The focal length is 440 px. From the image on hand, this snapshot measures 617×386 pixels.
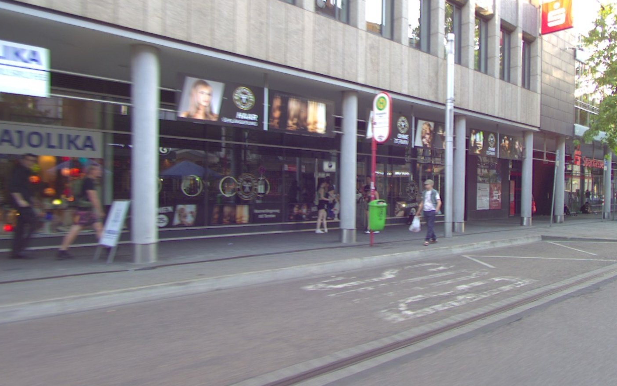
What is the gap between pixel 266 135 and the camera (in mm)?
17231

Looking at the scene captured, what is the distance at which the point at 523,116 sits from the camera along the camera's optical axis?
16193 millimetres

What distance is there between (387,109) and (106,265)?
796 centimetres

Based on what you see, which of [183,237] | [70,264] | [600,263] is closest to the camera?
[70,264]

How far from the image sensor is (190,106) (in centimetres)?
874

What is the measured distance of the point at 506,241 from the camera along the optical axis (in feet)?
38.7

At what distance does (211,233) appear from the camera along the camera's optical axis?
12.4 metres

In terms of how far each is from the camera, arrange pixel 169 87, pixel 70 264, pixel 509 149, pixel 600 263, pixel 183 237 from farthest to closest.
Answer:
1. pixel 509 149
2. pixel 183 237
3. pixel 600 263
4. pixel 169 87
5. pixel 70 264

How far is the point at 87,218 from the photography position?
347 inches

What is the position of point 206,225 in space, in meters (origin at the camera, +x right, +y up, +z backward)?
(-2.81, -0.87, -12.30)

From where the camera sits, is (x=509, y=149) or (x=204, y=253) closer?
(x=204, y=253)

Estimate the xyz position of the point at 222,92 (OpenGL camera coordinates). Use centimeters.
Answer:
(-175, 199, -915)

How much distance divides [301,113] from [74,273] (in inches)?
220

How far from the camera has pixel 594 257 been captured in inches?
388

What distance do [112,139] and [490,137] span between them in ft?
40.4

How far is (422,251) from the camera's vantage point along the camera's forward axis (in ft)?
31.3

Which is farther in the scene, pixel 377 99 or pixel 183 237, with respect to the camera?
pixel 183 237

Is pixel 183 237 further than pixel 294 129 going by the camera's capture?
Yes

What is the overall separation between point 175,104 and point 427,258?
19.8ft

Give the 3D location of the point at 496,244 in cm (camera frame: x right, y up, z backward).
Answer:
(509, -135, -1145)

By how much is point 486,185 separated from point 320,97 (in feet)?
38.8

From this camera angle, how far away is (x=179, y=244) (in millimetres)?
10413

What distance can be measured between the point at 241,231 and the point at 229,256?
429 cm
